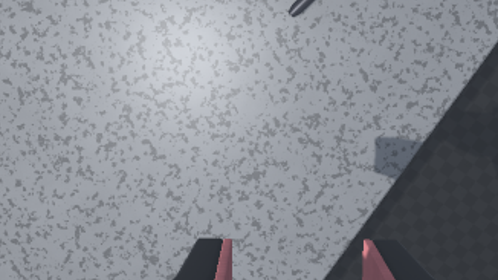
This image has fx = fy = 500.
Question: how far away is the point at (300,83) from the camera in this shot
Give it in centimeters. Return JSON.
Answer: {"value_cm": 42.5}

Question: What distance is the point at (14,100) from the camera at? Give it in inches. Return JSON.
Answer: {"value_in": 17.3}

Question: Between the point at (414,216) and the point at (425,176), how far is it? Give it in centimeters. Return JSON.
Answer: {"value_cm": 9.5}

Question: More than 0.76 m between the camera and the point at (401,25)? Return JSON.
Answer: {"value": false}

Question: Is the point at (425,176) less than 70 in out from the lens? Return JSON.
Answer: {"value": true}

